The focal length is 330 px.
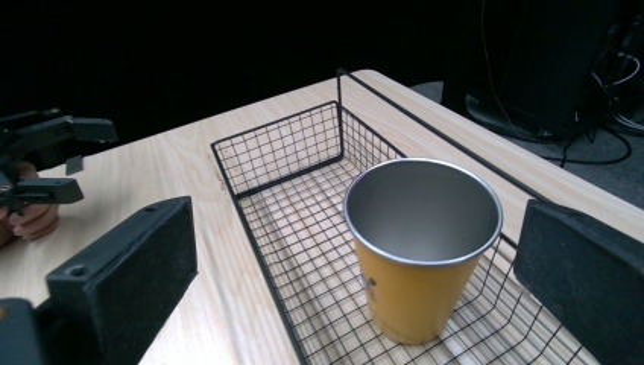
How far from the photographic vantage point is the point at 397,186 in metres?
0.23

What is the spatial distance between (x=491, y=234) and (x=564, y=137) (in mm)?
1595

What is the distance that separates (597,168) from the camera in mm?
1323

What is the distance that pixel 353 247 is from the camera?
12.16 inches

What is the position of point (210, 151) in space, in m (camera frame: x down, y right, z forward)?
(-0.044, -0.157, 0.466)

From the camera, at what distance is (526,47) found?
136.6 cm

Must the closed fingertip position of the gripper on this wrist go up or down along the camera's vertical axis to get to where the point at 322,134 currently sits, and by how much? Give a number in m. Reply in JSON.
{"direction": "up", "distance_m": 0.074}

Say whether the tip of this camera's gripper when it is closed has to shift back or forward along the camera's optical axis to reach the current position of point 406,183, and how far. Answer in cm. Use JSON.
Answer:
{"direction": "forward", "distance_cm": 11.3}

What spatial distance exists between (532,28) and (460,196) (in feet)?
4.86

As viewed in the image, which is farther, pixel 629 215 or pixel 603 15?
pixel 603 15

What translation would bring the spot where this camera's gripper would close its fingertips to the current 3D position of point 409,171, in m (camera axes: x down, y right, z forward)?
(-0.014, 0.050, 0.108)

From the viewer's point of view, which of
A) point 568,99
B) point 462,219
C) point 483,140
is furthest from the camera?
point 568,99

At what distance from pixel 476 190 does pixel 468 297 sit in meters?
0.11

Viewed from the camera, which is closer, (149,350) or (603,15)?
(149,350)

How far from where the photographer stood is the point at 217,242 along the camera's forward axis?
13.12 inches

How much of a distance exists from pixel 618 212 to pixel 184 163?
492 millimetres

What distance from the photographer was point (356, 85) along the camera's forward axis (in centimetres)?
57.9

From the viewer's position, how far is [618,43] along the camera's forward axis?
1286 mm

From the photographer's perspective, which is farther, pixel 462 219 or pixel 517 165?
pixel 517 165

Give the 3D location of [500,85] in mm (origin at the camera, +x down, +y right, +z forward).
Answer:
(-446, 830, 1523)

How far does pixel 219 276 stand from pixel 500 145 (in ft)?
1.17

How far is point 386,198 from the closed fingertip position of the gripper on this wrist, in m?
0.12

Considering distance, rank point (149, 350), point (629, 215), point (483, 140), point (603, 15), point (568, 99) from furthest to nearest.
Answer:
point (568, 99), point (603, 15), point (483, 140), point (629, 215), point (149, 350)

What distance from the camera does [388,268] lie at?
16.9cm

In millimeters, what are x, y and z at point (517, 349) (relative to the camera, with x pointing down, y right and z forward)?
(115, 135, 227)

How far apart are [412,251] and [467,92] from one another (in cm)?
160.5

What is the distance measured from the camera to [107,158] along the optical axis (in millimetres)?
481
